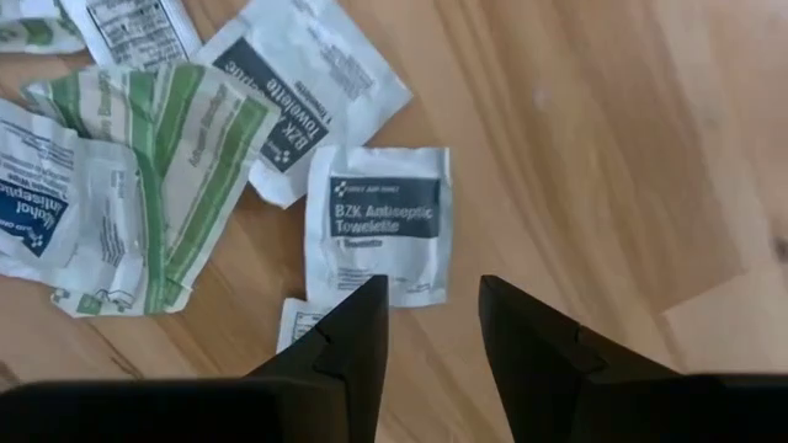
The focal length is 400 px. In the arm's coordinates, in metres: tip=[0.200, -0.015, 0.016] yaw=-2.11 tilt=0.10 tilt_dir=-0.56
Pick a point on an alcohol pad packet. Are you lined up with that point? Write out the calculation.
Alcohol pad packet: pixel (378, 197)
Going straight down, the gripper lands at: (433, 253)
Offset right in the picture ≈ -0.018 m
Offset up in the picture ≈ 0.019 m
Picture right, in the arm's axes = (cos(yaw), sin(yaw)) = (cos(-2.11), sin(-2.11)) = (-0.513, -0.858)
Picture up, in the arm's axes = (-sin(yaw), cos(yaw)) = (0.858, -0.513)
Move = offset right × picture right + offset up × picture up = -0.018 × (-0.513, -0.858) + 0.019 × (0.858, -0.513) = (0.026, 0.006) m
Goal = tip + move = (0.200, -0.015) + (0.026, 0.006) = (0.226, -0.009) m
Length of the move = √(0.026² + 0.006²) = 0.027 m
Lined up (within 0.02 m)? 0.027 ≥ 0.02, so no
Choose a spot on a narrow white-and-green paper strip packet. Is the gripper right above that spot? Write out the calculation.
Narrow white-and-green paper strip packet: pixel (192, 118)
Going straight down, the gripper lands at: (433, 253)
Offset right in the picture ≈ -0.073 m
Offset up in the picture ≈ 0.045 m
Picture right, in the arm's axes = (cos(yaw), sin(yaw)) = (cos(-2.11), sin(-2.11)) = (-0.513, -0.858)
Picture up, in the arm's axes = (-sin(yaw), cos(yaw)) = (0.858, -0.513)
Move = offset right × picture right + offset up × picture up = -0.073 × (-0.513, -0.858) + 0.045 × (0.858, -0.513) = (0.076, 0.040) m
Goal = tip + move = (0.200, -0.015) + (0.076, 0.040) = (0.276, 0.025) m
Length of the move = √(0.076² + 0.040²) = 0.086 m
Lined up (within 0.02 m)? 0.086 ≥ 0.02, so no
